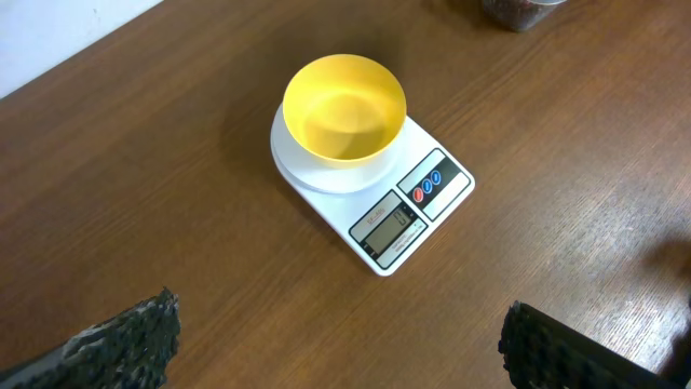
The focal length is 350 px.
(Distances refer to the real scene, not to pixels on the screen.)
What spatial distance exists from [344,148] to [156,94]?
0.862 feet

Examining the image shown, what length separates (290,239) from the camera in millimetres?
382

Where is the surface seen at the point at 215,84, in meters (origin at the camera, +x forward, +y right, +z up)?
(0.449, -0.168, 0.141)

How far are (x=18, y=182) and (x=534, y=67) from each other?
0.652m

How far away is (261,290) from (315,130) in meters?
0.178

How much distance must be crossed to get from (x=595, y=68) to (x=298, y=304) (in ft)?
1.596

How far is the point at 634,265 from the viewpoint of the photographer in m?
0.379

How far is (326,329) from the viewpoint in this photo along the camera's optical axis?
352 millimetres

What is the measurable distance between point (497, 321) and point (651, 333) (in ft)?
0.522

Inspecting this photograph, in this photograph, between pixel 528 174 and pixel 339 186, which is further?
pixel 528 174

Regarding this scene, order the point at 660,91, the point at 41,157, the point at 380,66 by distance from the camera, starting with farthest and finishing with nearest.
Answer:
the point at 660,91 → the point at 41,157 → the point at 380,66

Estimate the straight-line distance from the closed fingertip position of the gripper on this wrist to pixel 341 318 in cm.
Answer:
27.7

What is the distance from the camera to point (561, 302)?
14.36 inches

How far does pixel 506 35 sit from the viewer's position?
0.481m

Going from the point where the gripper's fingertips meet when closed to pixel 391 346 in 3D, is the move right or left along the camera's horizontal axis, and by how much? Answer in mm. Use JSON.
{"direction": "right", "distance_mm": 46}

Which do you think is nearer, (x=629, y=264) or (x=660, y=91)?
(x=629, y=264)

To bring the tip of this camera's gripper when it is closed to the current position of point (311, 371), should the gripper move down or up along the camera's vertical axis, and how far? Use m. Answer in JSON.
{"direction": "down", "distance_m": 0.138}

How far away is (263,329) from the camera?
0.352 metres

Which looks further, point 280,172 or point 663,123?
point 663,123

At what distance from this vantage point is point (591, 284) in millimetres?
371

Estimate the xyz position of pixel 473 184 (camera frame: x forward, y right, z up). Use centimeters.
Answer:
(39.2, 14.3, 1.2)

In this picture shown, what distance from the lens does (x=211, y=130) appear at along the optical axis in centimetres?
42.6

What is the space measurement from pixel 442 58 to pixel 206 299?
41.1cm

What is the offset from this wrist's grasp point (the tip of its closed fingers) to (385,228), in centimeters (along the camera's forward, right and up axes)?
(27.3, 4.3, -0.1)

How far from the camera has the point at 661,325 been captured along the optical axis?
14.11 inches

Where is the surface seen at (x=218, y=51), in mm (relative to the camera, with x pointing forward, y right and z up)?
(467, -170, 192)

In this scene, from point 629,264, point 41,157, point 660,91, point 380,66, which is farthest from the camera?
point 660,91
